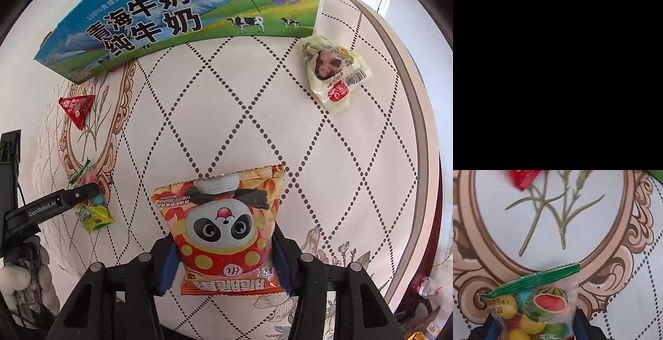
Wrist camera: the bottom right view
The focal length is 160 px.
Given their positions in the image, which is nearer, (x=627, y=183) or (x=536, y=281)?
(x=536, y=281)

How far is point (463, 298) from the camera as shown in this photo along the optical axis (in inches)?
4.07

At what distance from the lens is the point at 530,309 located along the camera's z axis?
3.67 inches

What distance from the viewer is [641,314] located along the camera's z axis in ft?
0.493

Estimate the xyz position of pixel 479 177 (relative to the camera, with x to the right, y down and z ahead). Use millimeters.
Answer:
(-65, -69, 114)

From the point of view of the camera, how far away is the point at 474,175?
113mm

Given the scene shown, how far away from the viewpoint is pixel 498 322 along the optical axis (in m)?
0.094

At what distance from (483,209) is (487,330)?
0.297 feet

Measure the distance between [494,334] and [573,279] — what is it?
2.49 inches

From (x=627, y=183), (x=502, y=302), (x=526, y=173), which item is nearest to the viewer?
(x=502, y=302)

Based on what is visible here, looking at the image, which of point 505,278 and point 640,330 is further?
point 640,330

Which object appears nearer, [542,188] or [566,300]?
[566,300]

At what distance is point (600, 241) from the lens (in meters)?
0.142

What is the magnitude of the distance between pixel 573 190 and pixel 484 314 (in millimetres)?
131

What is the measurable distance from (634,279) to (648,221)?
0.072 meters

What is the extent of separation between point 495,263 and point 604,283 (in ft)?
0.313

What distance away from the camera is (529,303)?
9.4 centimetres

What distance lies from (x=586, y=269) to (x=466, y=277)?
9.8cm

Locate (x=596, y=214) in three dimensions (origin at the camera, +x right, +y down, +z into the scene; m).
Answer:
(0.037, -0.038, 0.143)

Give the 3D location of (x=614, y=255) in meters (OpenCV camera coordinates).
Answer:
(0.054, 0.000, 0.145)

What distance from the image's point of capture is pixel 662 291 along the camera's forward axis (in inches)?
6.44

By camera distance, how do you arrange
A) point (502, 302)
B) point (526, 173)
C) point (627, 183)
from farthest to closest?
point (627, 183) > point (526, 173) > point (502, 302)

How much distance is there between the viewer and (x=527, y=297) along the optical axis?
0.094m
